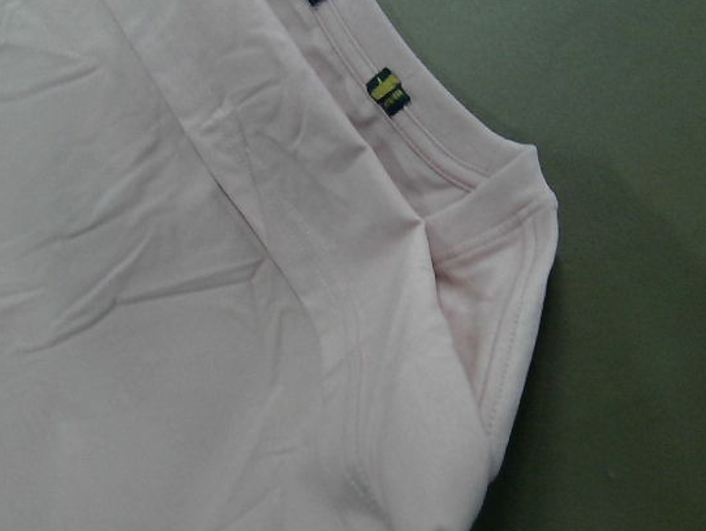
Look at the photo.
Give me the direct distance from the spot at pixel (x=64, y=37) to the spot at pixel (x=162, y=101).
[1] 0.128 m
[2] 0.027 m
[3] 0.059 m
[3]
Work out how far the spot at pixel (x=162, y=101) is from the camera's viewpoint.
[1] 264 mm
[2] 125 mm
[1]
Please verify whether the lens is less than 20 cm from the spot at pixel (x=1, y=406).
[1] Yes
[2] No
[2]
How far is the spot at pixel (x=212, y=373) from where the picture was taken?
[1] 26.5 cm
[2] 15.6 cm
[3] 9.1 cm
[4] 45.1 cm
[1]
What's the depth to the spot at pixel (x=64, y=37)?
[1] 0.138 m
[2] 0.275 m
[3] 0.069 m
[2]
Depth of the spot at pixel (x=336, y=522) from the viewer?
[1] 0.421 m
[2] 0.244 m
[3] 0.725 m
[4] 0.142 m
[2]
